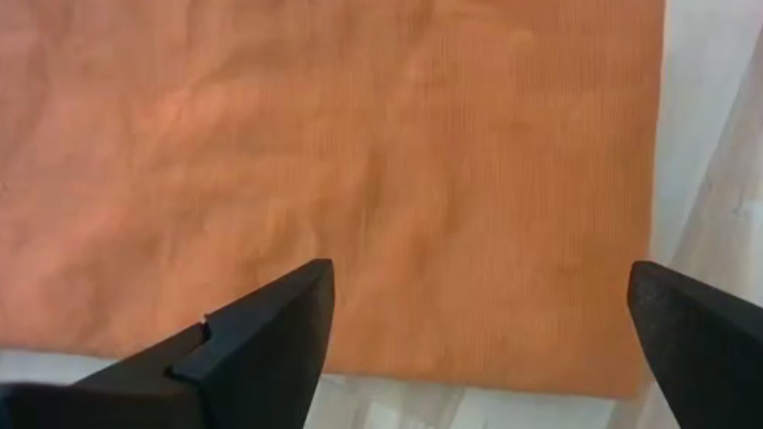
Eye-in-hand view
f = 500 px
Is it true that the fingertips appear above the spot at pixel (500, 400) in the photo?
yes

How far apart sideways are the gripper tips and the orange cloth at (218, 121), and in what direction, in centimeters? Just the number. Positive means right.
-7.8

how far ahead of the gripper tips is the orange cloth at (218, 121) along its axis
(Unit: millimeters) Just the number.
55

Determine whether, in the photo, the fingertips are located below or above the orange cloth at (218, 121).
below

